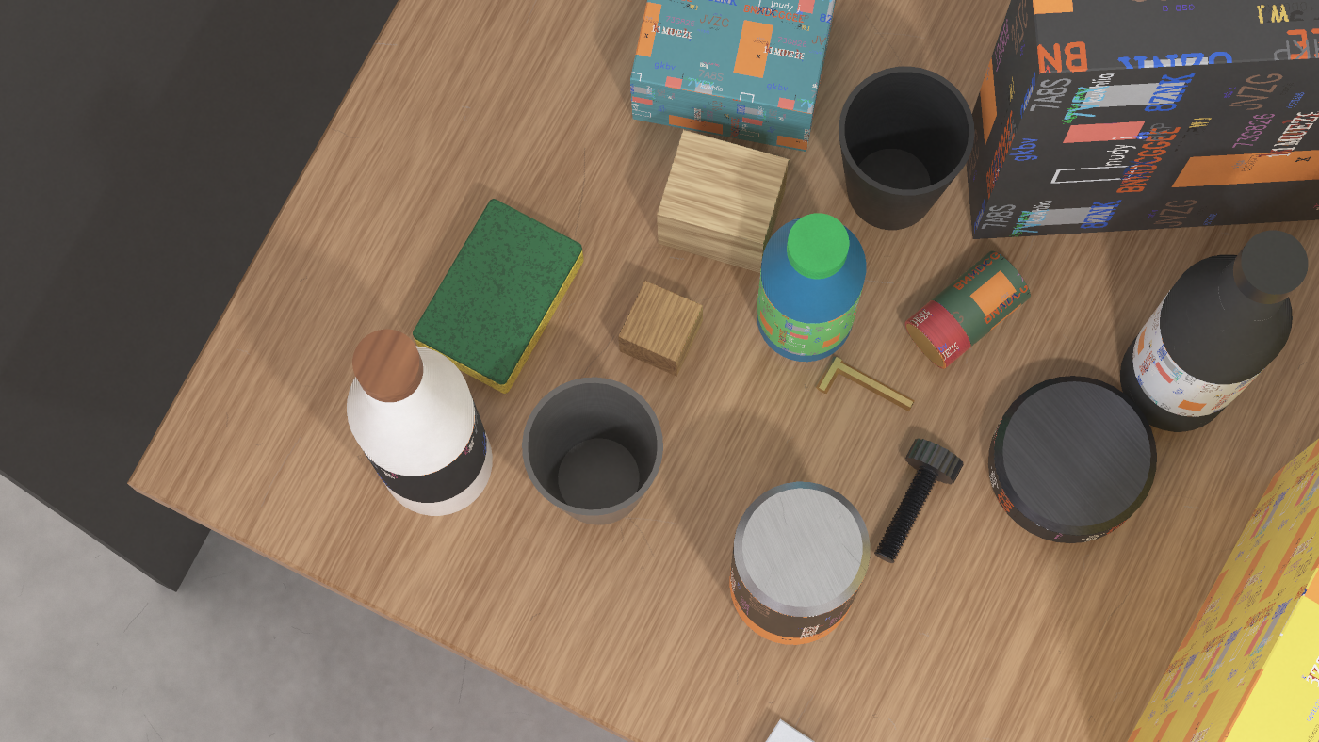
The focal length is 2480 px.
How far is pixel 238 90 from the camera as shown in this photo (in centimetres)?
176.3

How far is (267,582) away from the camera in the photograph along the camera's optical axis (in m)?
2.24

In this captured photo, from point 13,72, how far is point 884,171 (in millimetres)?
489

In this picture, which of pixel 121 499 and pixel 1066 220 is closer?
pixel 1066 220

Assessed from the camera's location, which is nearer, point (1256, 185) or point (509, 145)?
point (1256, 185)

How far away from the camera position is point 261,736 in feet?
7.23

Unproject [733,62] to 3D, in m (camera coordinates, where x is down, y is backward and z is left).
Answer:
(-0.163, -1.311, -0.039)

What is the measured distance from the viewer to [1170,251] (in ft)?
4.44

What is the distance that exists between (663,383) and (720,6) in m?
0.20

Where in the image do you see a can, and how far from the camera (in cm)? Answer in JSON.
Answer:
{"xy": [1072, 459], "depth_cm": 129.2}

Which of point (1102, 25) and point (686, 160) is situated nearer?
point (1102, 25)

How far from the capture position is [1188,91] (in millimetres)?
1134

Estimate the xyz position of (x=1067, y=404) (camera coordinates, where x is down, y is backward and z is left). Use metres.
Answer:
(0.018, -1.299, -0.214)

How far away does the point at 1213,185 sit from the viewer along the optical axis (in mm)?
1282

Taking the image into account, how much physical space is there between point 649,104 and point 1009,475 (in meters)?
0.28

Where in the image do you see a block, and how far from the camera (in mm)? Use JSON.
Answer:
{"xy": [660, 328], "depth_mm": 1312}

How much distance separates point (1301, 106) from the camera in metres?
1.16

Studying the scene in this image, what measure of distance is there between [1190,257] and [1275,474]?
0.13 meters

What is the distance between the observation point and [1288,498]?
1216 mm
